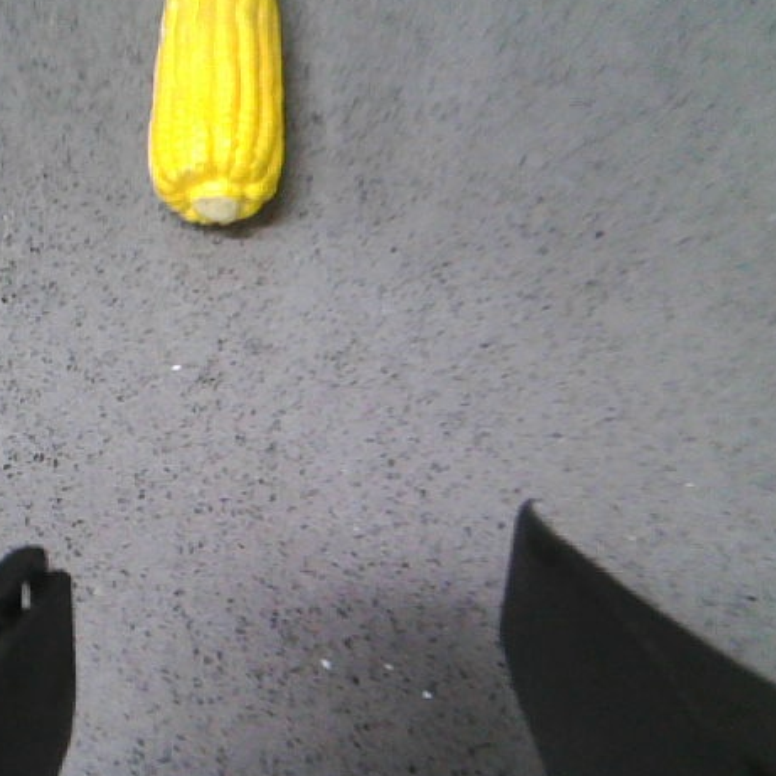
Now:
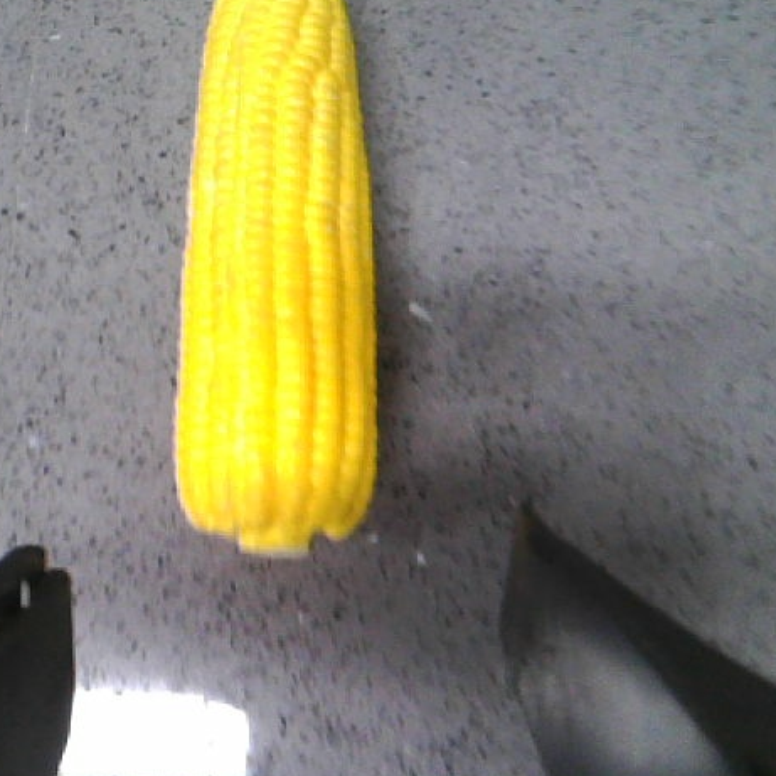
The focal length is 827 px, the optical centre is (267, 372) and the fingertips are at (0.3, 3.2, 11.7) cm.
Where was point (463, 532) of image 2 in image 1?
[347, 235]
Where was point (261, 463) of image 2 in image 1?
[206, 139]
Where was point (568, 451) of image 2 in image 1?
[417, 193]
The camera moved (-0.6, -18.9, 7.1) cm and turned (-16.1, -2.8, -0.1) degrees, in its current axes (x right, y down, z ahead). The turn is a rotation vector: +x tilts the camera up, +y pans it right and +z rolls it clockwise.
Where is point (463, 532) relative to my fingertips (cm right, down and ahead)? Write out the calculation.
Match in image 1: (347, 235)
Lens distortion: small
Corrected for the turn = (347, 235) rotated by (16.1, 2.8, 0.1) degrees = (398, -24)
Parallax in y = -24 - 532 = -556 px
Pixels from centre = -24 - 372 = -396 px
Depth = (focal length * move down - pixels from centre * move ahead) / parallax = (827 * (-18.9) - (-396) * 7.1) / (-556) = (-15630.3 - (-2811.6)) / (-556) = -12818.7 / (-556) = 23.1 cm
Right of the camera = (x - centre x) * depth / focal length = (463 - 267) * 23.1 / 827 = 5.5 cm
Down from the camera = (y - centre y) * depth / focal length = (532 - 372) * 23.1 / 827 = 4.5 cm
From the fingertips = (right, down, depth) - fingertips = (5.5, 4.5, 23.1) - (0.3, 3.2, 11.7) = (5.2, 1.3, 11.4) cm
Between the fingers? no
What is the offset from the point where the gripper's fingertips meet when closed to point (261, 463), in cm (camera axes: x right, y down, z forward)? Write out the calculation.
Match in image 1: (206, 139)
Lens distortion: small
Corrected for the turn = (206, 139) rotated by (16.1, 2.8, 0.1) degrees = (242, -141)
Parallax in y = -141 - 463 = -604 px
Pixels from centre = -141 - 372 = -513 px
Depth = (focal length * move down - pixels from centre * move ahead) / parallax = (827 * (-18.9) - (-513) * 7.1) / (-604) = (-15630.3 - (-3642.3)) / (-604) = -11988 / (-604) = 19.8 cm
Right of the camera = (x - centre x) * depth / focal length = (261 - 267) * 19.8 / 827 = -0.1 cm
Down from the camera = (y - centre y) * depth / focal length = (463 - 372) * 19.8 / 827 = 2.2 cm
From the fingertips = (right, down, depth) - fingertips = (-0.1, 2.2, 19.8) - (0.3, 3.2, 11.7) = (-0.4, -1.0, 8.1) cm
Between the fingers? no
